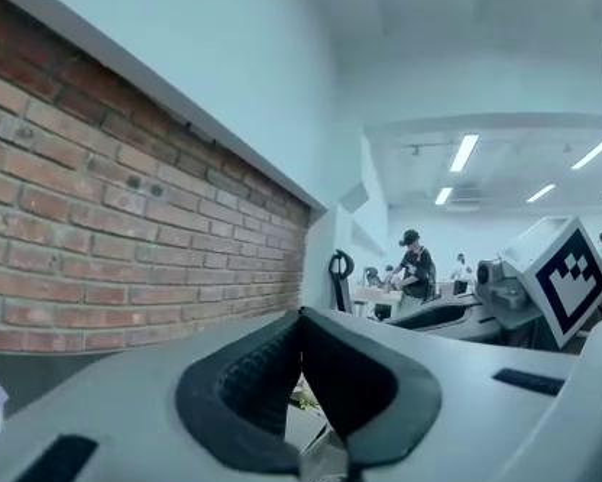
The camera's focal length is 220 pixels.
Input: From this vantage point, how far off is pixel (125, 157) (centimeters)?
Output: about 43.5cm
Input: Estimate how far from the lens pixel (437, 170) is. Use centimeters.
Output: about 380.4cm
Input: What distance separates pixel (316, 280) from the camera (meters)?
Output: about 1.434m
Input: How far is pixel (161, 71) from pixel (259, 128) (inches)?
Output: about 16.2in
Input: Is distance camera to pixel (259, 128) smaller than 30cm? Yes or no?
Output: no
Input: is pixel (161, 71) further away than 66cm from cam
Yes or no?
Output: no
